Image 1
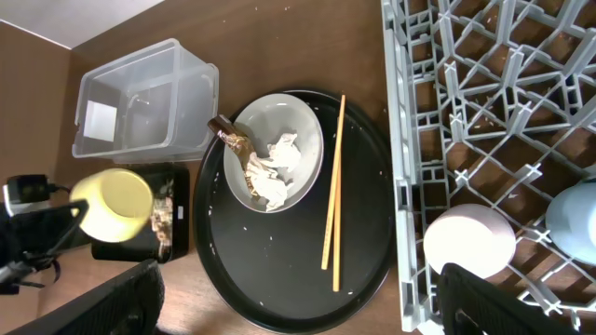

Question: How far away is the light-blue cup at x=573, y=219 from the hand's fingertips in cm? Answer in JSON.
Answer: {"value_cm": 26.7}

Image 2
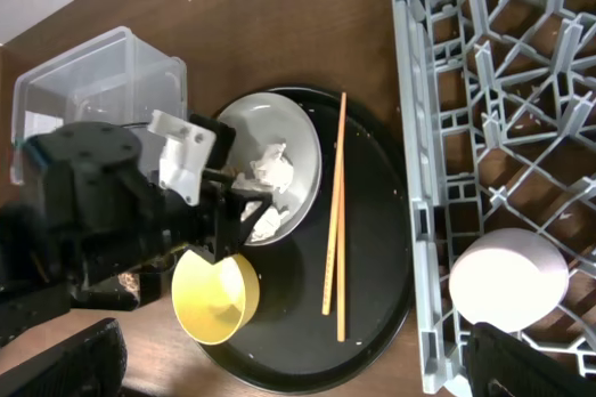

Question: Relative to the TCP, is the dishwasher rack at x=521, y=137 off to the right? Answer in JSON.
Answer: {"value": true}

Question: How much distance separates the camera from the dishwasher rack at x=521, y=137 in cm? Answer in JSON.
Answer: {"value_cm": 31.3}

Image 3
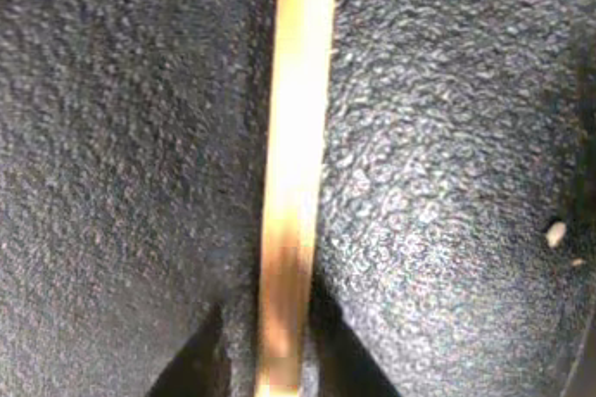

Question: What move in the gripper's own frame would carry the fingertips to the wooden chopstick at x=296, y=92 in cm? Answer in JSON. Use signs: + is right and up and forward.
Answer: {"right_cm": 0.4, "up_cm": 4.7, "forward_cm": -0.4}

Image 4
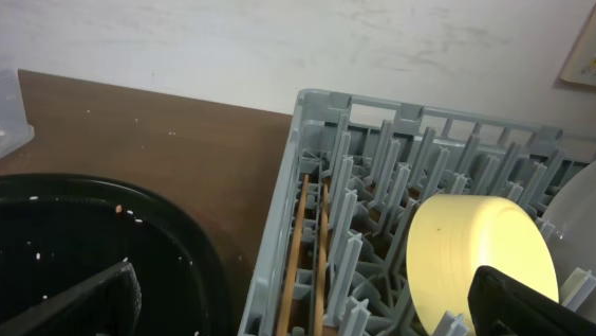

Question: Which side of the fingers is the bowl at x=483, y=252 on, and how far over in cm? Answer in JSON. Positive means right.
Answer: {"right_cm": 11.5}

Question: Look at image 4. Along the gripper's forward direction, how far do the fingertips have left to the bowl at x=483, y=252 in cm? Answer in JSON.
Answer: {"value_cm": 9.8}

